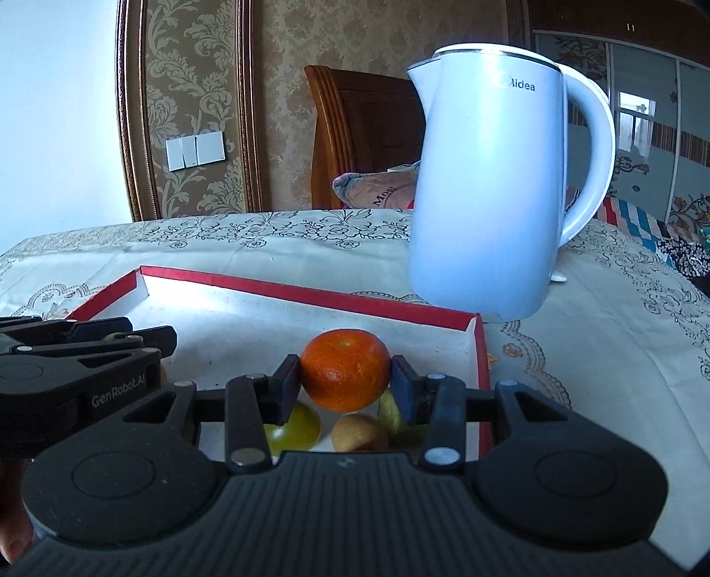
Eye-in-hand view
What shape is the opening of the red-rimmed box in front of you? It looks rectangular.
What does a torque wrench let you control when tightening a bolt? How tightly it's turned
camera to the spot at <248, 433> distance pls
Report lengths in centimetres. 6.5 cm
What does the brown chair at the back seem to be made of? Wood
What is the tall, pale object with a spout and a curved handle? It is a kettle.
